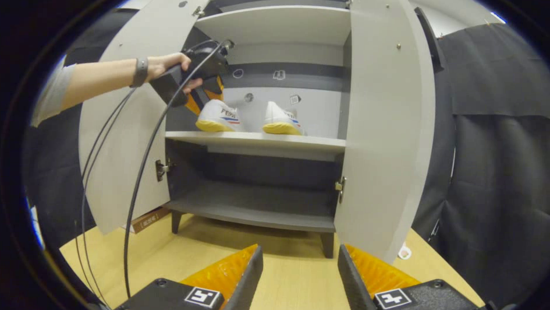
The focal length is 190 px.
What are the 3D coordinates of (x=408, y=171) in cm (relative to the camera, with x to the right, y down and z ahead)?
(11.2, 1.3, 12.8)

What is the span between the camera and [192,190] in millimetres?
584

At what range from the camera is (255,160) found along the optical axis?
2.299 feet

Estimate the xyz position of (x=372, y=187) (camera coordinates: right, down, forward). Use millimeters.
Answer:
(123, 45, 209)

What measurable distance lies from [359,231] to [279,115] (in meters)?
0.29

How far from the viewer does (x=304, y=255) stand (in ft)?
1.43

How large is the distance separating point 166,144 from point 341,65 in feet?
2.19

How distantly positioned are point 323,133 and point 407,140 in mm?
523

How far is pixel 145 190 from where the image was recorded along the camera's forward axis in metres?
0.38

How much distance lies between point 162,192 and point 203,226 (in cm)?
19.5

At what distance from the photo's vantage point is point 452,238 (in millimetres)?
591

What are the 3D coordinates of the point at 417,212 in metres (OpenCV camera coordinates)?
(0.816, 0.360, 0.790)

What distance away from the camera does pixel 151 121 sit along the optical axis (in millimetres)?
392

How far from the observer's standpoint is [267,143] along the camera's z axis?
1.518ft

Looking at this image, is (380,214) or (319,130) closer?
(380,214)

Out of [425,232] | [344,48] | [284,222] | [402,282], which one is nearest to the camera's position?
[402,282]

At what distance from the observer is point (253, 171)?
708 mm

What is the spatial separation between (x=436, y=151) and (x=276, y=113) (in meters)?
0.93

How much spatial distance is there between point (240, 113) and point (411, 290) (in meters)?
0.73

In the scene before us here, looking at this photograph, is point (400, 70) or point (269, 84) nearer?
point (400, 70)

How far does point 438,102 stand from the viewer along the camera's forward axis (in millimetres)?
697

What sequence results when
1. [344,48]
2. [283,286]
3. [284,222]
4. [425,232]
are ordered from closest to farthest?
[283,286] → [284,222] → [344,48] → [425,232]
